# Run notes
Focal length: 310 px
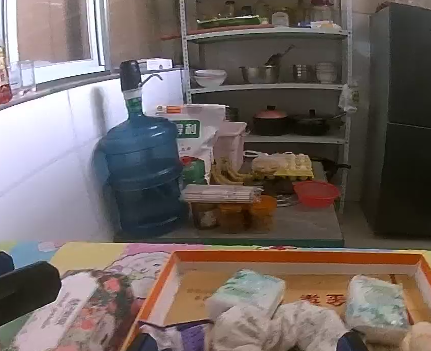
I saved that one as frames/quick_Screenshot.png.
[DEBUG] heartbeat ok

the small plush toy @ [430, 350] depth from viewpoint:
0.16 meters
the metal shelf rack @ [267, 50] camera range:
2.05 meters
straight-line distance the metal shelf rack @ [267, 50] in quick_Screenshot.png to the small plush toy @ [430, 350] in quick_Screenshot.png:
2.15 meters
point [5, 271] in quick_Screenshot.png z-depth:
0.16 meters
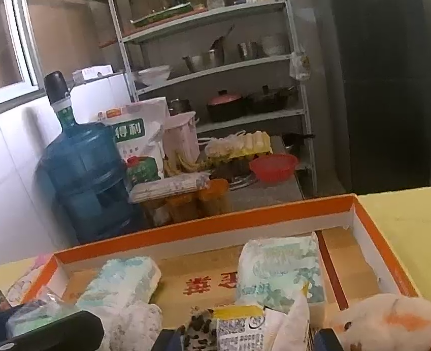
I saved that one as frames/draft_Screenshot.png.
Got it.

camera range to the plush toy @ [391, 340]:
0.10 meters
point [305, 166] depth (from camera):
1.94 meters
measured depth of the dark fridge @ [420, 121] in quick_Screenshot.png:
1.51 meters
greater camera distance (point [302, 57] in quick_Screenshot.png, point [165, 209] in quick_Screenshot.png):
Point [302, 57] in quick_Screenshot.png
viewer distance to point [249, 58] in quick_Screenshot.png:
2.10 meters
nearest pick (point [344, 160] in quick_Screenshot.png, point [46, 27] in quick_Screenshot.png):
Point [46, 27] in quick_Screenshot.png
